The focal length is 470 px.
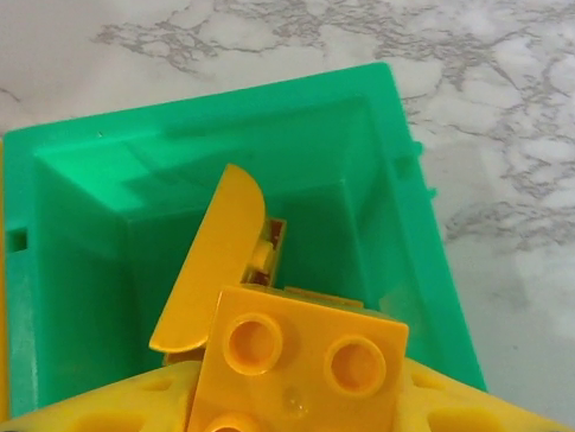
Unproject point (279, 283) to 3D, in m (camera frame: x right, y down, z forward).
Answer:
(-0.004, 0.028, 0.200)

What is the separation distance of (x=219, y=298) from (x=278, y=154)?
98mm

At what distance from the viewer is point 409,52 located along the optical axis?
22.8cm

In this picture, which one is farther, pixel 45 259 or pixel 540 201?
pixel 540 201

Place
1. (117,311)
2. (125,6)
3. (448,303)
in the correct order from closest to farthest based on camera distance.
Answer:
(448,303) → (117,311) → (125,6)

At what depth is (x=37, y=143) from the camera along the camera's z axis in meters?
0.14

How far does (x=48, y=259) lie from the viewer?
0.433 feet

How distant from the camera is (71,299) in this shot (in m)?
0.14

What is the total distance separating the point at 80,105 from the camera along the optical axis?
22.9cm

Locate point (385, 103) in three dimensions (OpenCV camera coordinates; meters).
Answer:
(0.029, -0.033, 0.136)

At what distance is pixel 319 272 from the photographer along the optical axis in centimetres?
20.0

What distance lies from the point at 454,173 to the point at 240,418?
0.17 metres

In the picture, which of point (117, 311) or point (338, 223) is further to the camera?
point (338, 223)

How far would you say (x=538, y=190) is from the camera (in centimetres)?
20.8

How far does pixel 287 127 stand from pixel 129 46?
0.437 ft

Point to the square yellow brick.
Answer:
[300, 393]

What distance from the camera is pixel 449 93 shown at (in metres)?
0.22

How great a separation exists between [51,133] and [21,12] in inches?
6.09

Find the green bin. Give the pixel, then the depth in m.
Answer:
[80,233], 0.156 m
